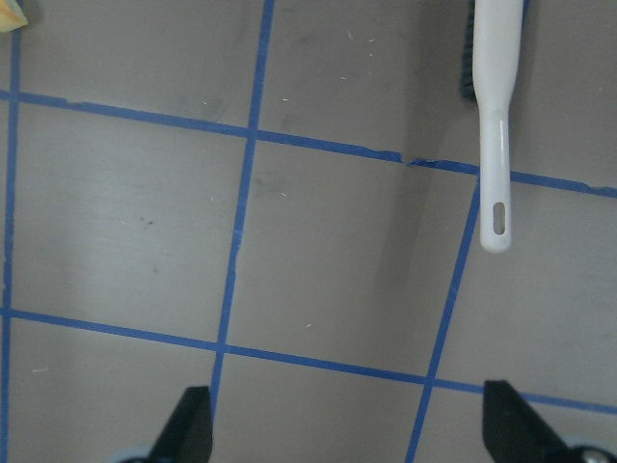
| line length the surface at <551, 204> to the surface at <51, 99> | 0.517 m |
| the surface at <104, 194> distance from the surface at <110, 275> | 0.089 m |
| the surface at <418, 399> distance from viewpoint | 0.509 m |
